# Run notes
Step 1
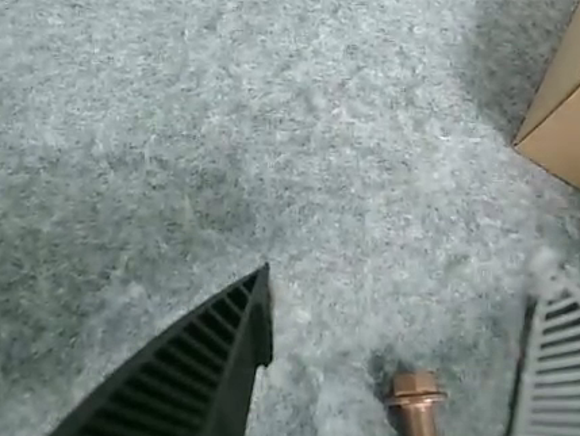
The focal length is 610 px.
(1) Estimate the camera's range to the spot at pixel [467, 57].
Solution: 26.9 cm
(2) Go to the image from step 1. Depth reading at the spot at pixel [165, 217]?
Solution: 20.8 cm
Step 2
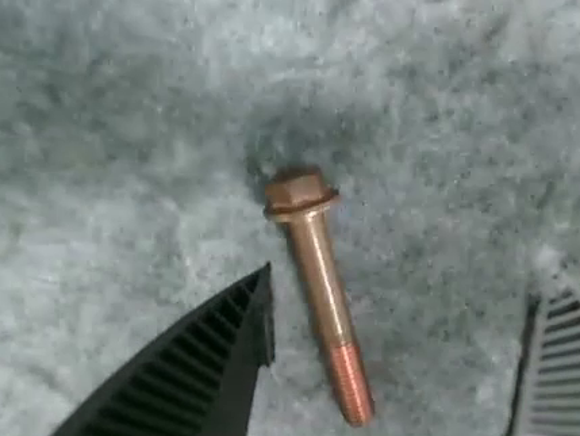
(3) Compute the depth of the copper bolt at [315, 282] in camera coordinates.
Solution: 15.6 cm
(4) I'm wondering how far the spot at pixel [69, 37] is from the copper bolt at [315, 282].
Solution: 8.6 cm
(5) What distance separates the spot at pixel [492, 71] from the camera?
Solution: 15.7 cm
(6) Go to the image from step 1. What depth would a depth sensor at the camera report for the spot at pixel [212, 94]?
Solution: 23.2 cm
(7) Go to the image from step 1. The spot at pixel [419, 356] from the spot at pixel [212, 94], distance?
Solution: 12.2 cm
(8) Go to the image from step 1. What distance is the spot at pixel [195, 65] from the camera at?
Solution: 23.7 cm
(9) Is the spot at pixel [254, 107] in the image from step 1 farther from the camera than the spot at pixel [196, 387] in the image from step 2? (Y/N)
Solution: Y
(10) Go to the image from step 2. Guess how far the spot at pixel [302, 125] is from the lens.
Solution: 15.6 cm
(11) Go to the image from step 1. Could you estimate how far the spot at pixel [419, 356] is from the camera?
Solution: 20.7 cm
